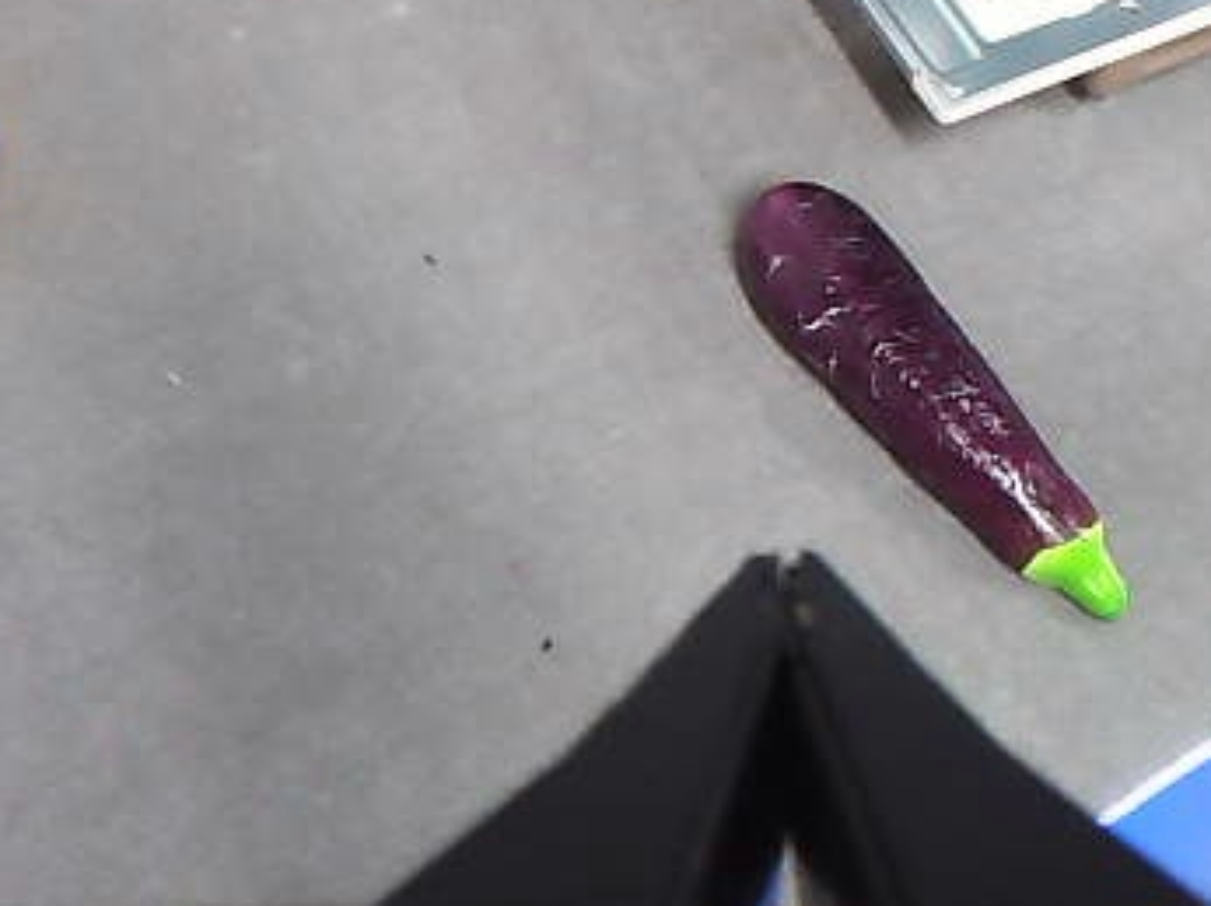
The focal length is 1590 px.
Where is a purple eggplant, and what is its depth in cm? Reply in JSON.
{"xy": [838, 292], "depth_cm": 48.6}
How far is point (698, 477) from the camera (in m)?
0.485
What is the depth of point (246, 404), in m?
0.480
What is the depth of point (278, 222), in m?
0.513
